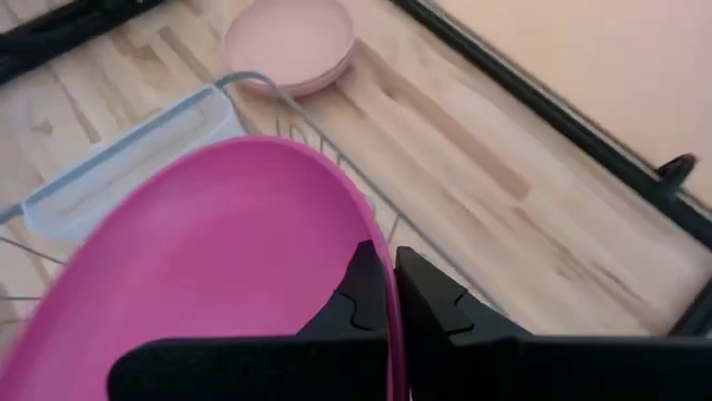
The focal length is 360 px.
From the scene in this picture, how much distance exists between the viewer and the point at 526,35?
59.3 centimetres

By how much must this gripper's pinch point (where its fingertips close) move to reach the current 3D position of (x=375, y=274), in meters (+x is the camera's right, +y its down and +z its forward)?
(-0.007, -0.002, -0.026)

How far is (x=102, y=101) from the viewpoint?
0.53 m

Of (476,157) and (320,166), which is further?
(476,157)

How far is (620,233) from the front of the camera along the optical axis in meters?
0.44

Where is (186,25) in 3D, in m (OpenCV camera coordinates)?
(-0.288, -0.292, 0.588)

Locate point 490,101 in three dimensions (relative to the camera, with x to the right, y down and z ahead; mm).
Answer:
(189, -148, 526)

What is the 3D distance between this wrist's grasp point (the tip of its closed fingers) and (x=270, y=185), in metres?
0.07

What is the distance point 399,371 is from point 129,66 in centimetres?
64.9

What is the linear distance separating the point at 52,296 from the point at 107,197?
1.160 ft

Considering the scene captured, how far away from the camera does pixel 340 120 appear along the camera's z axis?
20.28 inches

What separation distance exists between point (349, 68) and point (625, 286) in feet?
1.53

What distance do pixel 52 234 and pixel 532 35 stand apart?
0.76 metres

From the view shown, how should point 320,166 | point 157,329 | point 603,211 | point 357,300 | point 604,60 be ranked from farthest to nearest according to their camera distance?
1. point 604,60
2. point 603,211
3. point 157,329
4. point 320,166
5. point 357,300

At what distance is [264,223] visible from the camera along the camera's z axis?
15.3 cm

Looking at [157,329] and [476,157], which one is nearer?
[157,329]

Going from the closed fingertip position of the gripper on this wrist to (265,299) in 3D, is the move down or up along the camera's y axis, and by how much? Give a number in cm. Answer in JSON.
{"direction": "down", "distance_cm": 2.0}

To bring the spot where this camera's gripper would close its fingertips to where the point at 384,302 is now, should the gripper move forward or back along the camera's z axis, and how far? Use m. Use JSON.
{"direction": "back", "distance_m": 0.039}

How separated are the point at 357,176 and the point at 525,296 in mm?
250

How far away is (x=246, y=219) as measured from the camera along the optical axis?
15.9 centimetres

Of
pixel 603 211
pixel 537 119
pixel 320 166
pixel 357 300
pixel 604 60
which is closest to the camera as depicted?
pixel 357 300

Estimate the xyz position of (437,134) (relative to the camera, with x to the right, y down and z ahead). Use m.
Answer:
(0.107, -0.096, 0.505)

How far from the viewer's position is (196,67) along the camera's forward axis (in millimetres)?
552

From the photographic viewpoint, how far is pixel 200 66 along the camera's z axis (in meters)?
0.55

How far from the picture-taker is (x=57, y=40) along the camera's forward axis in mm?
551

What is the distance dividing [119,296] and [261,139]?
4.31 inches

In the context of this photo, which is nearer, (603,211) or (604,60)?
(603,211)
